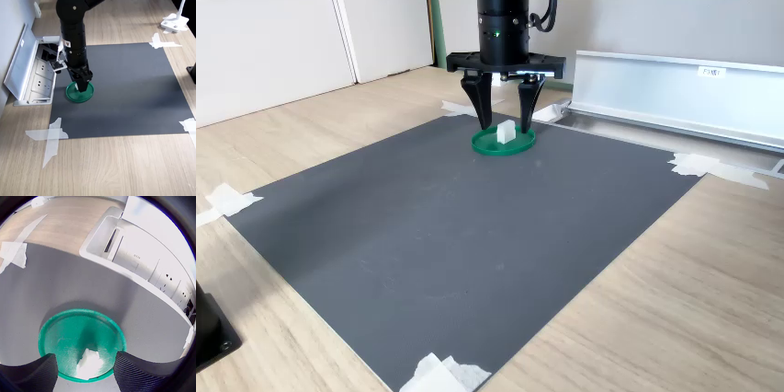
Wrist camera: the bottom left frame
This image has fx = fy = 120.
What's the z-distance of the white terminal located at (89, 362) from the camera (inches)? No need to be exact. 4 in
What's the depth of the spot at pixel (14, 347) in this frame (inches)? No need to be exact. 4 in
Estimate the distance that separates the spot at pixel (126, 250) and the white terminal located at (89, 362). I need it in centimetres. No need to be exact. 13 cm
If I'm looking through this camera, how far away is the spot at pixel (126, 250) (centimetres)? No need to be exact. 12 cm
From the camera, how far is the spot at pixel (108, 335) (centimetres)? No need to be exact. 10 cm
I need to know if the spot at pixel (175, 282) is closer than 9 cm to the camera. Nope
